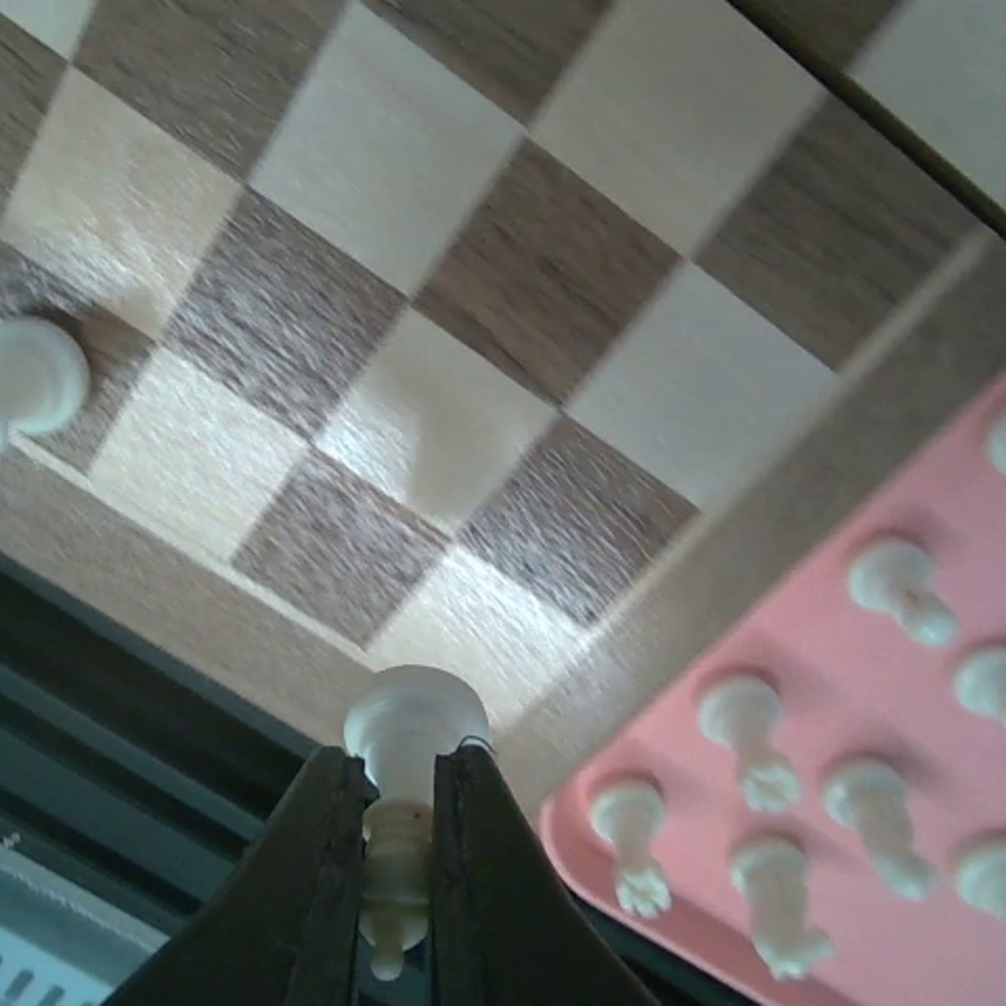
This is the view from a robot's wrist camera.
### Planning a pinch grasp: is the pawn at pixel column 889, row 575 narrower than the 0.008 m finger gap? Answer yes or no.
no

